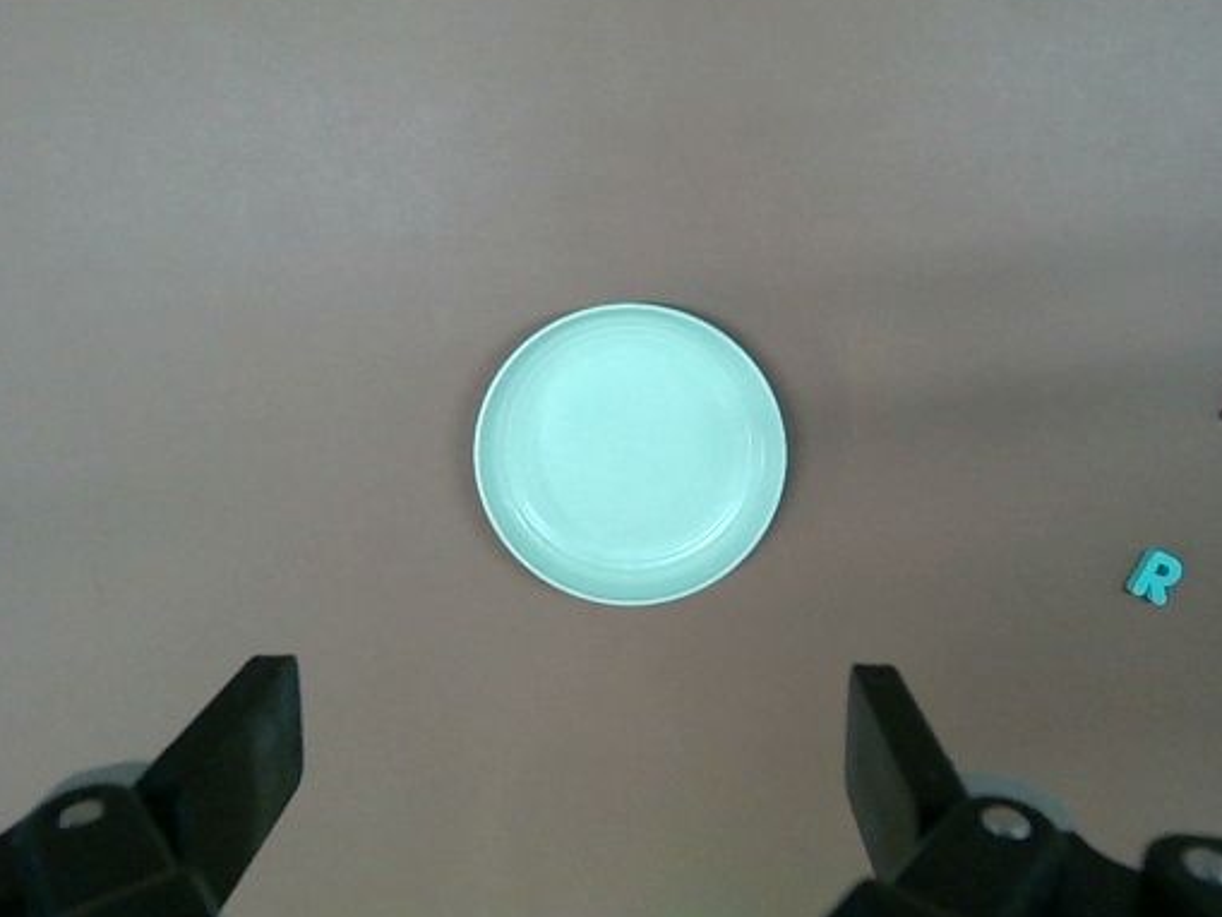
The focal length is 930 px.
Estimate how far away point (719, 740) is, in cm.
65.3
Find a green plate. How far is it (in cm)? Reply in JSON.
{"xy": [630, 454], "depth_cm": 61.5}
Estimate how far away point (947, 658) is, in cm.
64.4
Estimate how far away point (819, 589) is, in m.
0.64
